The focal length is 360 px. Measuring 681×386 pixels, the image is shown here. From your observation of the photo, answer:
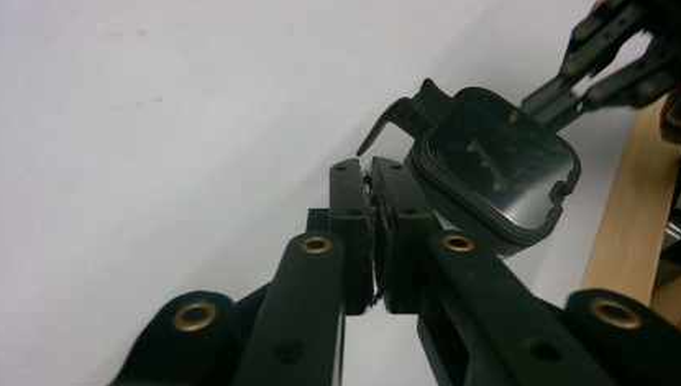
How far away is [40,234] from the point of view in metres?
0.199

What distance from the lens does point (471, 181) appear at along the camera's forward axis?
0.166 m

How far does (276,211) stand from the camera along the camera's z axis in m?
0.233

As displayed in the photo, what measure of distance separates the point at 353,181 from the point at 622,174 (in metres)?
0.335

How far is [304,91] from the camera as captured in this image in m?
0.287

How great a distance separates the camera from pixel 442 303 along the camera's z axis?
68 millimetres

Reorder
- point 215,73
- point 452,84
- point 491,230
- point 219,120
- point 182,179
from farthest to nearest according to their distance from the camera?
point 452,84
point 215,73
point 219,120
point 182,179
point 491,230

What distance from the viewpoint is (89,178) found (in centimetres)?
21.9

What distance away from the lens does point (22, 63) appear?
25.0 centimetres

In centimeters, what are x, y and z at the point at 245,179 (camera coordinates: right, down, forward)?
(-6.4, -0.9, 23.9)

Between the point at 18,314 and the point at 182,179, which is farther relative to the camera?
the point at 182,179

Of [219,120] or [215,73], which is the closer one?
[219,120]

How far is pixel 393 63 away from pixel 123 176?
23.5 centimetres

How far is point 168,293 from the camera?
0.646 feet

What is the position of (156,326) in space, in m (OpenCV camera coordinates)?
(-0.030, 0.022, 0.058)

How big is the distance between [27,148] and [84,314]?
0.116 m

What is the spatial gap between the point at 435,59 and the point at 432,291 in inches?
12.08

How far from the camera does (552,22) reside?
409 millimetres

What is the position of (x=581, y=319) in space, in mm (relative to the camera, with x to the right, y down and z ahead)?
(39, 21, 58)

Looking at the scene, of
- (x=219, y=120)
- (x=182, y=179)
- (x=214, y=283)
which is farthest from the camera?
(x=219, y=120)

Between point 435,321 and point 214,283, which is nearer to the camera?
point 435,321

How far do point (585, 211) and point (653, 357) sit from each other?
277 millimetres

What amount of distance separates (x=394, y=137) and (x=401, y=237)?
0.682ft
